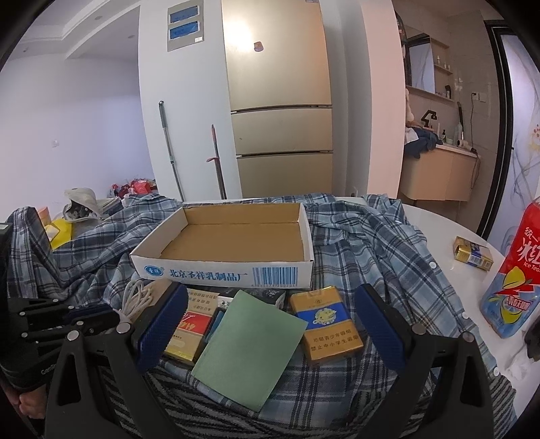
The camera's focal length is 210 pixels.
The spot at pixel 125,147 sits 252.6 cm from the camera.
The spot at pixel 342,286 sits 24.7 cm from the camera.
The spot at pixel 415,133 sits 96.0 cm from the camera.
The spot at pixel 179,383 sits 13.3 cm from the camera.
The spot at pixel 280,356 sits 14.8 cm from the camera.
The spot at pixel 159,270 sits 23.8 cm from the camera.
